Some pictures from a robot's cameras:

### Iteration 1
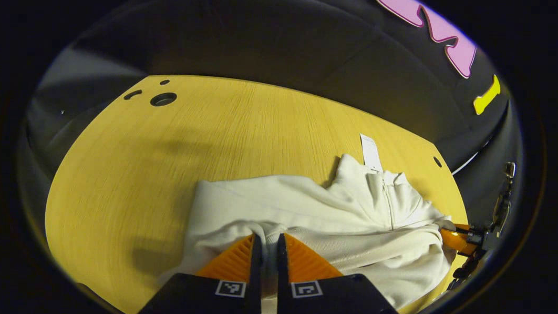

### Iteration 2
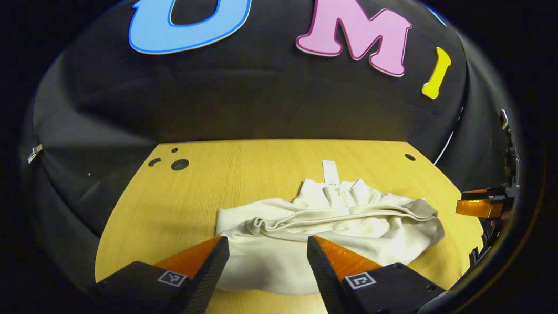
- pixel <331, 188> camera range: 36.6cm.
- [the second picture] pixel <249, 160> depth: 45.3cm.
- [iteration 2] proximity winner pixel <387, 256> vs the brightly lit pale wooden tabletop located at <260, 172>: Pixel <387, 256>.
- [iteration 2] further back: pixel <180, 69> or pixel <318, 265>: Pixel <180, 69>.
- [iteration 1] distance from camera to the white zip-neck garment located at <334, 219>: 17.6cm.
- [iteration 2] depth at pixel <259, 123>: 47.4cm.
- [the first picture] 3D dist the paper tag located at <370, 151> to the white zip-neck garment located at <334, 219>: 19.9cm.
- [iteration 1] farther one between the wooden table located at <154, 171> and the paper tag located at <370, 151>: The paper tag.
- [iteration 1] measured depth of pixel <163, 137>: 20.5cm.
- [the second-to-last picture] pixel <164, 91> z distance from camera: 27.9cm.
